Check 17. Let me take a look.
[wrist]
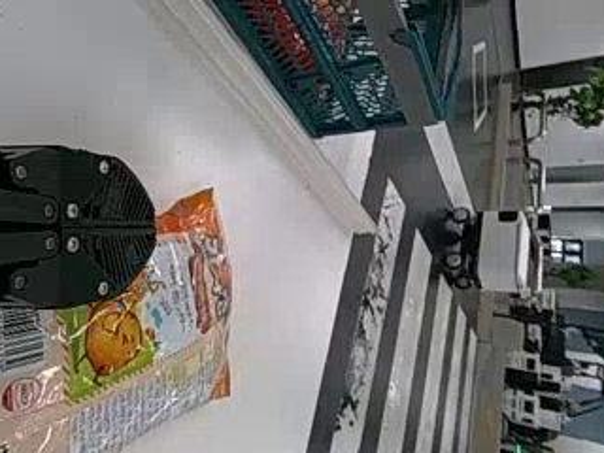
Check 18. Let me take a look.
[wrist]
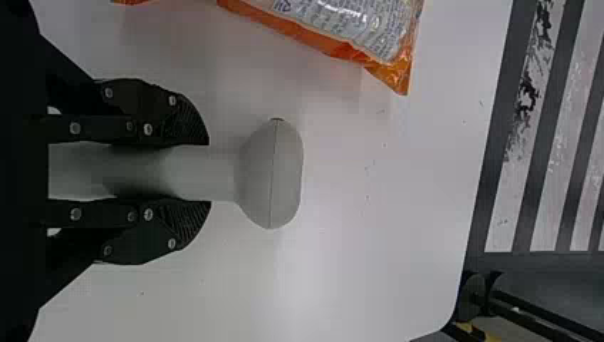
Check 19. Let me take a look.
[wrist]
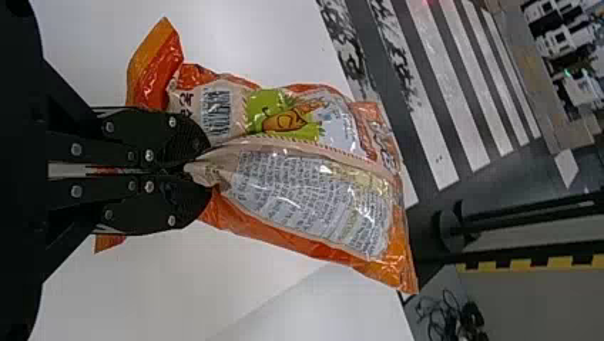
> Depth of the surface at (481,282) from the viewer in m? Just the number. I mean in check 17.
4.18
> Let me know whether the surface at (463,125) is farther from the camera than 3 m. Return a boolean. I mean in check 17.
True
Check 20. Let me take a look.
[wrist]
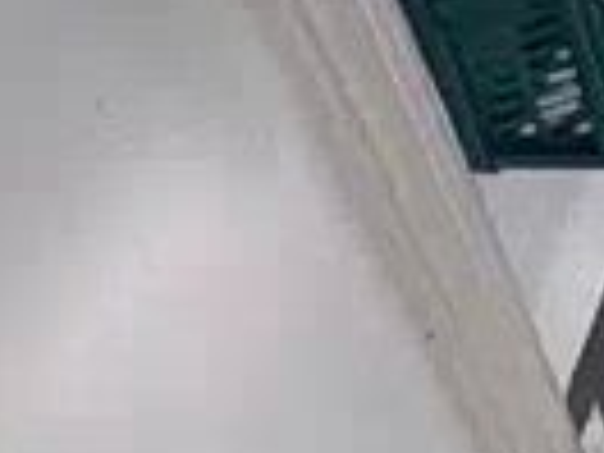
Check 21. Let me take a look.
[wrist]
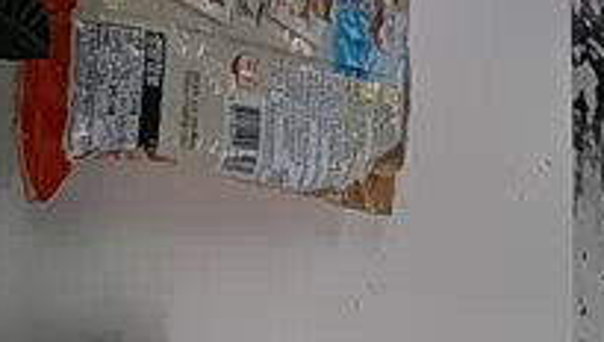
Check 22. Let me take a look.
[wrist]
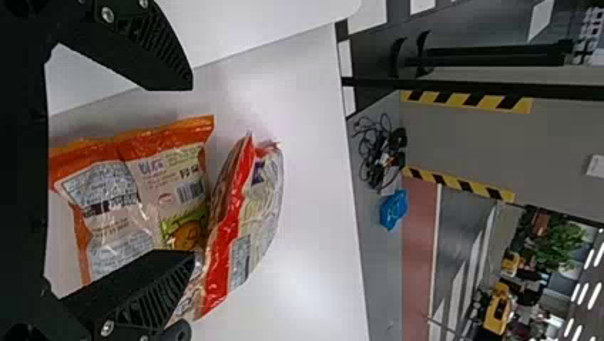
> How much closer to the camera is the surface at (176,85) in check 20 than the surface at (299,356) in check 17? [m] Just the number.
0.18
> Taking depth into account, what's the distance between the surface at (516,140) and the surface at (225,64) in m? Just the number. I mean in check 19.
4.58
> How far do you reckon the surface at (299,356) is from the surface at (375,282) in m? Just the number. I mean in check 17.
2.24
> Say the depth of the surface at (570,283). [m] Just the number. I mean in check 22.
9.33
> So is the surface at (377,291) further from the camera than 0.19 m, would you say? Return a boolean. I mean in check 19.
True
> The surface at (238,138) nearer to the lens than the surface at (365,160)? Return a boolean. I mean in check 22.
True
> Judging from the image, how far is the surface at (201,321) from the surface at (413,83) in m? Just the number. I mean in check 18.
0.31
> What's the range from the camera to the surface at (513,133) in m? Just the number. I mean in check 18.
2.06
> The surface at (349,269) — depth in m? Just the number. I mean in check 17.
2.36
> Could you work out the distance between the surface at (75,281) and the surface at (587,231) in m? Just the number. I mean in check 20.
0.39
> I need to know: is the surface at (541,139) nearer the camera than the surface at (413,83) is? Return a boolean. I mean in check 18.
False
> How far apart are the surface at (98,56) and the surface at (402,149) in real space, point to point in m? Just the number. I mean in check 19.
1.98
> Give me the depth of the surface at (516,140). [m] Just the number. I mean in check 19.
3.99
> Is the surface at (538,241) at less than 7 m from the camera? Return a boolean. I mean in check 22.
False
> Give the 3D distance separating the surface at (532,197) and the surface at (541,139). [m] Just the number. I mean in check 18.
0.45
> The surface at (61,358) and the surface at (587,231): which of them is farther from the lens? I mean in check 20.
surface at (587,231)
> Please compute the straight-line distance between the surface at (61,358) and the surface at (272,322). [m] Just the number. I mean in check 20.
0.10
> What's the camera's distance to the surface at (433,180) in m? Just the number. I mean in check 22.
2.35
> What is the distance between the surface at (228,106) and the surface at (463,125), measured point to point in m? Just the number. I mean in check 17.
5.10
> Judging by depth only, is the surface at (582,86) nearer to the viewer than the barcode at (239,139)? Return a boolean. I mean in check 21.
False
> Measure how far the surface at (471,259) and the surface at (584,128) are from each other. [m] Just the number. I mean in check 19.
5.47
